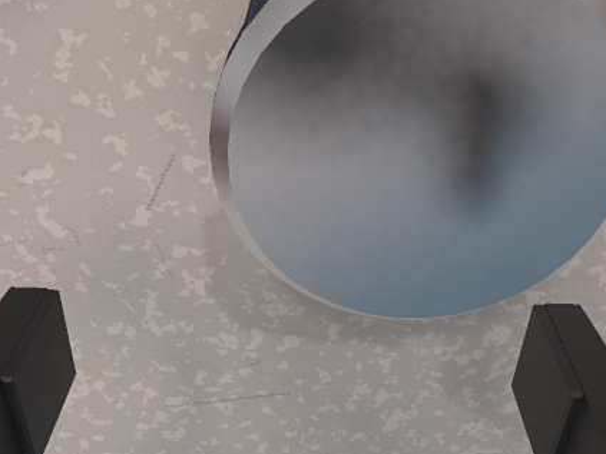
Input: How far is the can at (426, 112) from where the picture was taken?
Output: 12.2 cm
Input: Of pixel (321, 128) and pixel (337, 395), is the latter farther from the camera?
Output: Yes
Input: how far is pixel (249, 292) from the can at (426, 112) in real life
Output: 8.9 cm
